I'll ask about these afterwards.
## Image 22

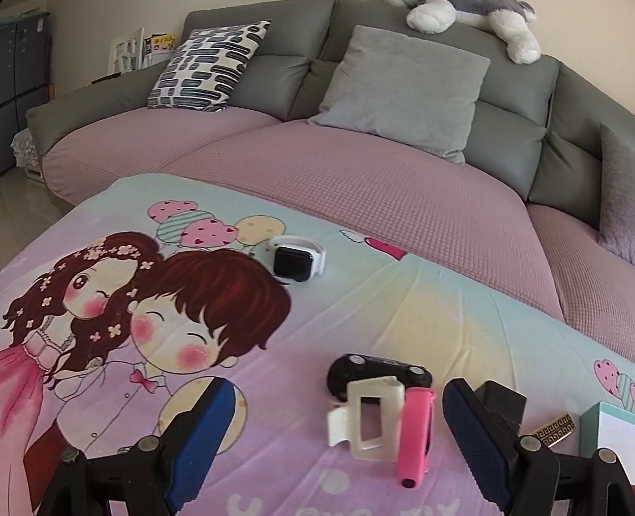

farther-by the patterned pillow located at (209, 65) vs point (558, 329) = 21.0 inches
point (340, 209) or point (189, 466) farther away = point (340, 209)
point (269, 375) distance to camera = 8.1 inches
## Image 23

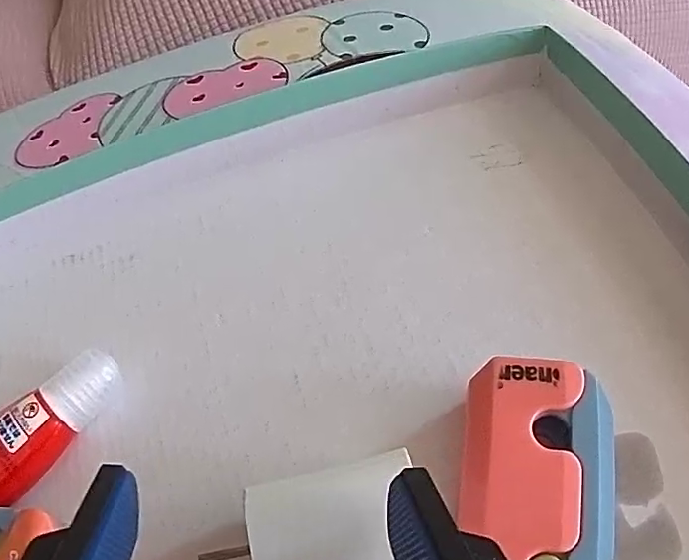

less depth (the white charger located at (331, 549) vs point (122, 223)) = the white charger located at (331, 549)
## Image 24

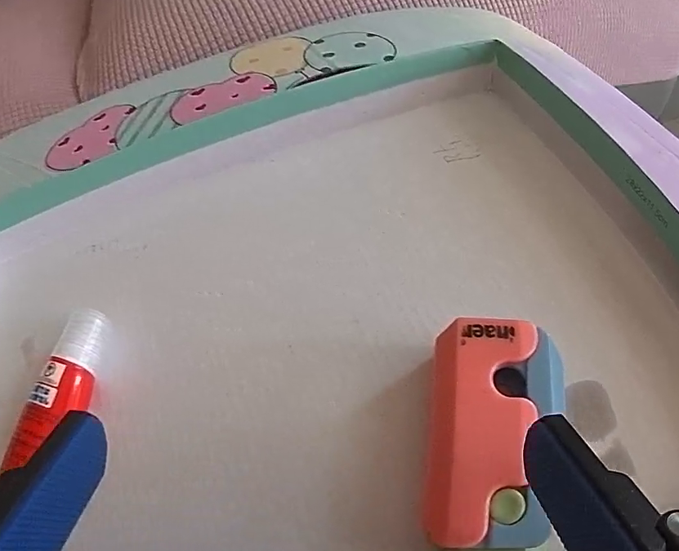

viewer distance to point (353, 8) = 15.3 inches
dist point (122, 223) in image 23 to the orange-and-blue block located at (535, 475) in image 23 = 7.1 inches
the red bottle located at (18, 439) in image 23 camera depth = 6.3 inches
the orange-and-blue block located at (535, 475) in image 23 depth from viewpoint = 5.5 inches
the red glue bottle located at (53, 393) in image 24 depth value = 5.9 inches
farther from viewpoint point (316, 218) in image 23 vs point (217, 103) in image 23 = point (217, 103) in image 23
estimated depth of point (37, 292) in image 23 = 8.6 inches
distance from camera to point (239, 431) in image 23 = 7.0 inches
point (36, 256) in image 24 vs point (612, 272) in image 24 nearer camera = point (612, 272) in image 24
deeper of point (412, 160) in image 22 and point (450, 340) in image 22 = point (412, 160) in image 22
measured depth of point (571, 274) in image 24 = 7.2 inches
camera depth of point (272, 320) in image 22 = 9.6 inches
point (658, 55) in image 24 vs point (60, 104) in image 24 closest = point (60, 104) in image 24
